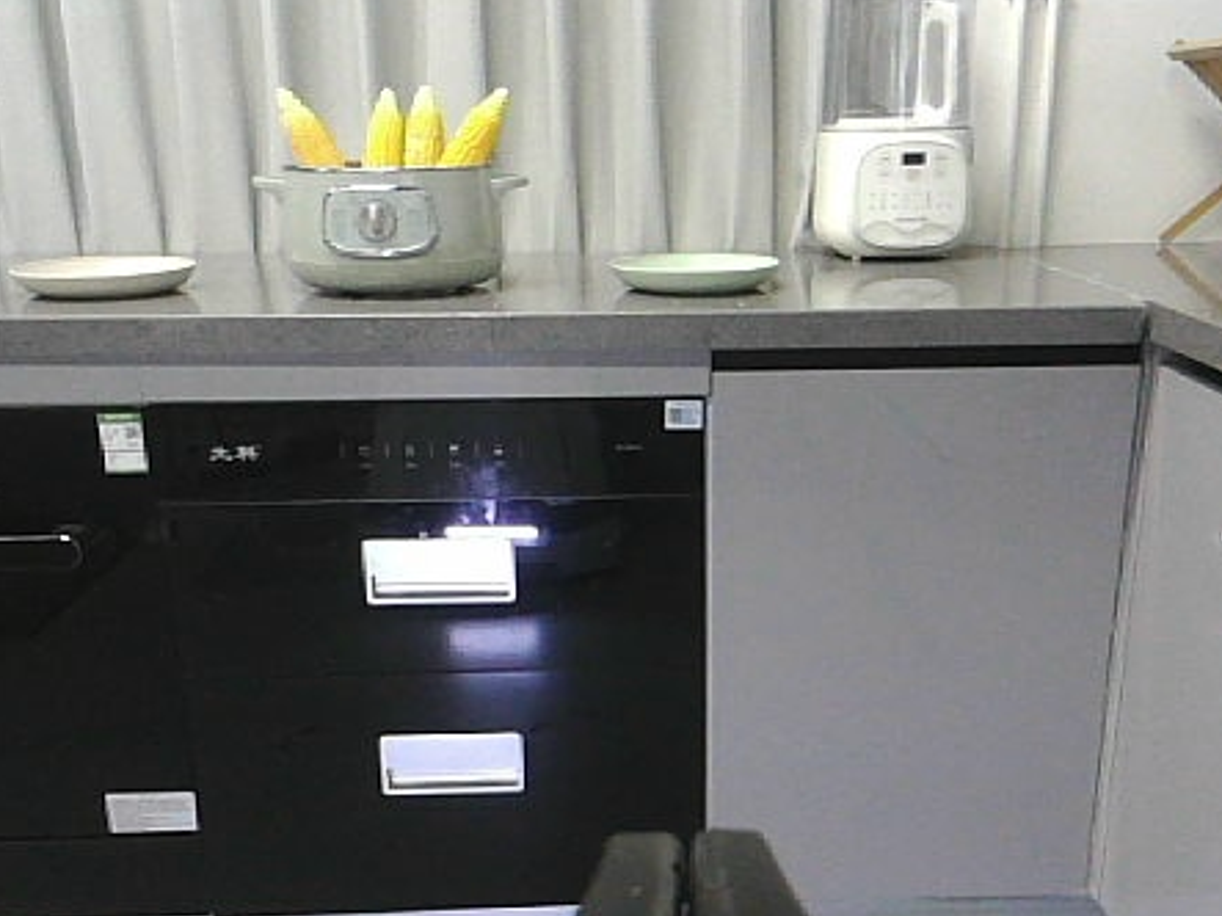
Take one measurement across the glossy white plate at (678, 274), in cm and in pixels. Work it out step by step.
Physical size ≈ 17.2 cm
Endpoints: (616, 274), (770, 274)
Apparent size = 770 - 616 = 154 px
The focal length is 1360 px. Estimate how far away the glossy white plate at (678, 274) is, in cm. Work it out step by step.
Depth = focal length · physical size / apparent size = 1360 · 17.2 / 154 = 151.9 cm
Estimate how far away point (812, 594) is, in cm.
152.4
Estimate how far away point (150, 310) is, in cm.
142.1
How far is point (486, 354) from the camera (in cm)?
140.9
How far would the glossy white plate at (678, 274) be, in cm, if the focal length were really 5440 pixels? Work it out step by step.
Depth = focal length · physical size / apparent size = 5440 · 17.2 / 154 = 607.6 cm
